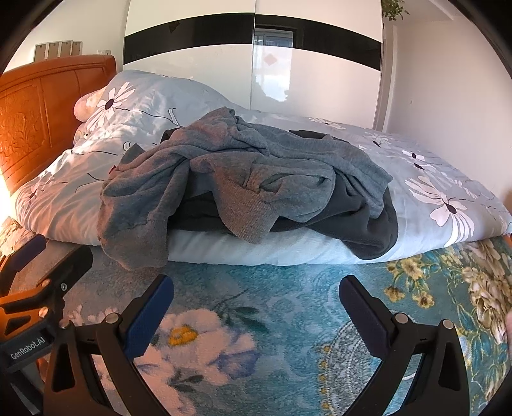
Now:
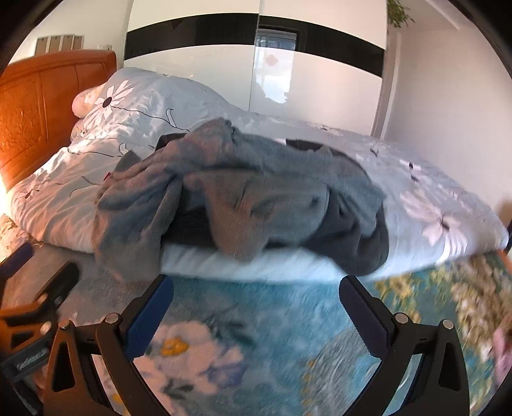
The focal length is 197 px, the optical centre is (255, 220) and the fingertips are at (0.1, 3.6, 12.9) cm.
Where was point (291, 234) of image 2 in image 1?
[299, 214]
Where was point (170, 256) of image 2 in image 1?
[177, 242]
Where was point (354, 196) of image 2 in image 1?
[360, 177]
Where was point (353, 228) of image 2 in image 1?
[361, 208]
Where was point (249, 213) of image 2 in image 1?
[257, 192]
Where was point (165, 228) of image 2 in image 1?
[172, 211]
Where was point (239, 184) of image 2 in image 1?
[246, 164]
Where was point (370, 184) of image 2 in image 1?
[375, 166]
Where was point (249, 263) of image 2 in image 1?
[259, 245]
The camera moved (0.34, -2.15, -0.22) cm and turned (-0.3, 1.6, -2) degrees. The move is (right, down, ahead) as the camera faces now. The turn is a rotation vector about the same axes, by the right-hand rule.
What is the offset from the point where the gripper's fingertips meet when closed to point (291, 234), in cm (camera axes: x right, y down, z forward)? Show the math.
Match in image 1: (299, 214)
Lens distortion: small
Without the rotation = (299, 214) rotated by (0.3, -1.6, 2) degrees = (293, 214)
Shift in y = 214 − 234 = -20 px
Pixels from centre = 214 − 220 = -6 px
Depth = (focal length × move down − pixels from centre × move ahead) / shift = (197 × (-2.15) − (-6) × (-0.22)) / (-20) = (-423.55 − 1.32) / (-20) = -424.87 / (-20) = 21.2 cm
Right of the camera = (x − centre x) × depth / focal length = (291 − 255) × 21.2 / 197 = 3.9 cm
Down from the camera = (y − centre y) × depth / focal length = (234 − 220) × 21.2 / 197 = 1.5 cm
From the fingertips = (right, down, depth) − fingertips = (3.9, 1.5, 21.2) − (0.1, 3.6, 12.9) = (3.8, -2.1, 8.3) cm
If I closed now, would that point be between the fingertips? no
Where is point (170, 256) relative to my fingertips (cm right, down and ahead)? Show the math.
Match in image 1: (177, 242)
Lens distortion: too large to triangulate
Depth by eye ≈ 21.2 cm
Right of the camera ≈ -9.9 cm
Down from the camera ≈ 4.2 cm
From the fingertips = (right, down, depth) − fingertips = (-9.9, 4.2, 21.2) − (0.1, 3.6, 12.9) = (-10.0, 0.6, 8.3) cm
If I closed now, would that point be between the fingertips? no
